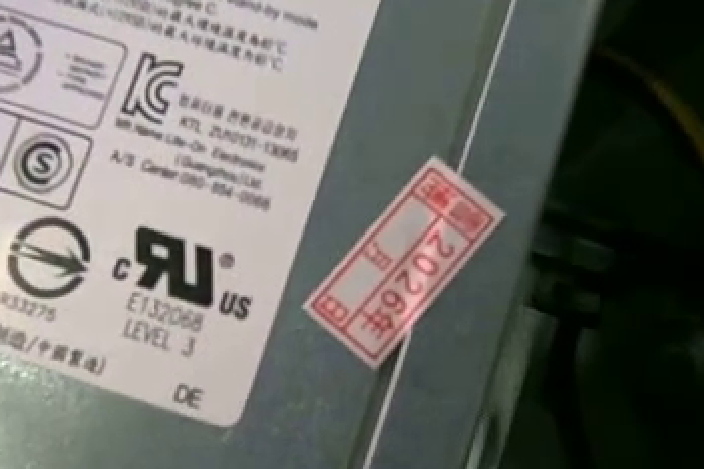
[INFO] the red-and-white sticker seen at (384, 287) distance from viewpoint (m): 0.058
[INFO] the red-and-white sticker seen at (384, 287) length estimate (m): 0.015
